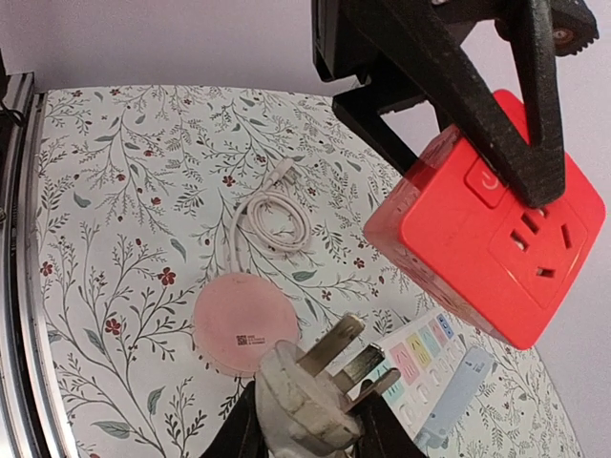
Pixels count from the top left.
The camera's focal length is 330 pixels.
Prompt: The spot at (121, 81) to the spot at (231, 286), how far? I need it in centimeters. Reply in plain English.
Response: Best guess: 44.0 cm.

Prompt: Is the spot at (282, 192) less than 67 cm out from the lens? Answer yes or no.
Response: Yes

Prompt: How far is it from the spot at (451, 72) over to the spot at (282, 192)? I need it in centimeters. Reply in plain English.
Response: Just about 39.4 cm.

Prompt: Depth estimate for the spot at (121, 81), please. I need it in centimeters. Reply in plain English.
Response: About 47.4 cm.

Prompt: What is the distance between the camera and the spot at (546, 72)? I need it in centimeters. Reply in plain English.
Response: Approximately 6.7 cm.

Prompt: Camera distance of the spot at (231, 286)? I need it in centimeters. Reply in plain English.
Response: The camera is 30.4 cm from the spot at (231, 286).

